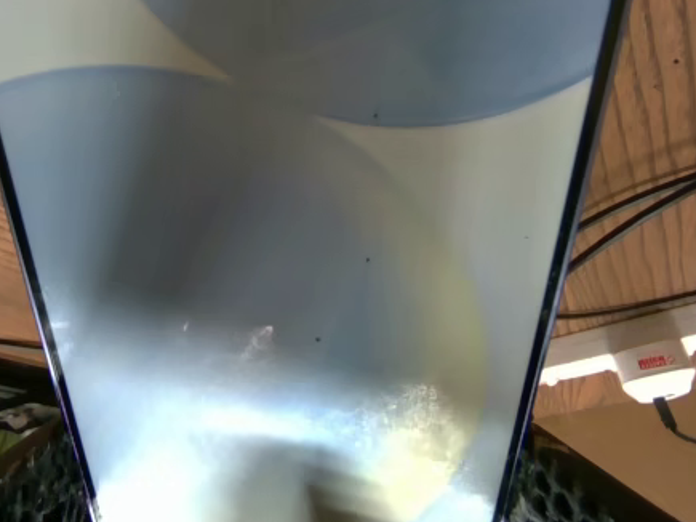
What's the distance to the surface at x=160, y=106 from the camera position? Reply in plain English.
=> Maybe 60 millimeters.
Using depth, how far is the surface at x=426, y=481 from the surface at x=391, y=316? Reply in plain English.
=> Best guess: 30 millimeters.
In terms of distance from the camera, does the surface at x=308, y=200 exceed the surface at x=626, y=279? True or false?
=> false
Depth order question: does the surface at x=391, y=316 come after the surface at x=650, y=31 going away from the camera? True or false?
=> false
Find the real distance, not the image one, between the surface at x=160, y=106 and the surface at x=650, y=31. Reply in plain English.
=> Looks like 174 millimeters.
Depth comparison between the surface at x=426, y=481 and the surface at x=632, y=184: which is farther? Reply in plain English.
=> It would be the surface at x=632, y=184.
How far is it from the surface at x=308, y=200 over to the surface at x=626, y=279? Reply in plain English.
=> Looks like 352 millimeters.
